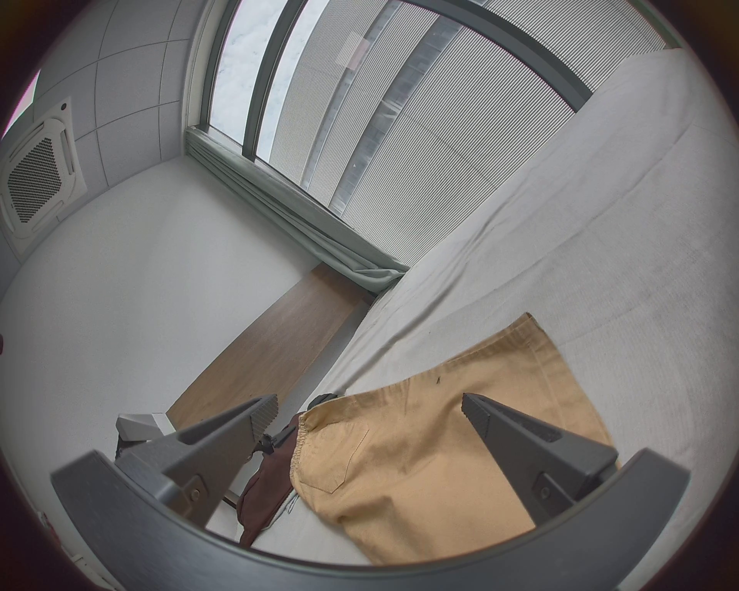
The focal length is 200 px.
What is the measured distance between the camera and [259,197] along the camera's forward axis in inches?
48.23

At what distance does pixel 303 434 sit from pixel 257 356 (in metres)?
0.695

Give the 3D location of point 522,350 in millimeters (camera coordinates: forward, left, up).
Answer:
(161, -152, -53)

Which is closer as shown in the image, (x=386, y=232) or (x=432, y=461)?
(x=432, y=461)

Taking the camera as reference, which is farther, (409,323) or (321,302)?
(321,302)

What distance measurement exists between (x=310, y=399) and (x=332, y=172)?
49.10 inches

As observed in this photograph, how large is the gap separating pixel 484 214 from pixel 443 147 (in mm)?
440

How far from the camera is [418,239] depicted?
1085 mm

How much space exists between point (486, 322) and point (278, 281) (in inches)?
47.26

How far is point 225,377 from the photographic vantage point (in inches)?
31.07

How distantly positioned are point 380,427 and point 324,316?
0.990 metres

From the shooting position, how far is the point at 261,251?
1240 millimetres

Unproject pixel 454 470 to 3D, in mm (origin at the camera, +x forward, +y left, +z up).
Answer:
(122, -71, -142)

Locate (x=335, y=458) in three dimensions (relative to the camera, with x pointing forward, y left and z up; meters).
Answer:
(0.245, 0.050, -0.241)

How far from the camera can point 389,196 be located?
3.316 feet

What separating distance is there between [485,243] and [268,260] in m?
1.249

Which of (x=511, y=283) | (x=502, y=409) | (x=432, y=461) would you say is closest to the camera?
(x=502, y=409)

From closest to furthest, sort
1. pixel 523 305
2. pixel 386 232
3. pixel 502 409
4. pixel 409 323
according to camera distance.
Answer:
1. pixel 502 409
2. pixel 523 305
3. pixel 409 323
4. pixel 386 232

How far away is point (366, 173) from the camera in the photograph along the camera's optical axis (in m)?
0.997

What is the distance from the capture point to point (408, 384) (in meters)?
0.268

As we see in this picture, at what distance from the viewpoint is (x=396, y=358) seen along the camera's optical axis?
43.0cm

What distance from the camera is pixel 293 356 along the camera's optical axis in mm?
991

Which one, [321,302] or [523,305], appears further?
[321,302]
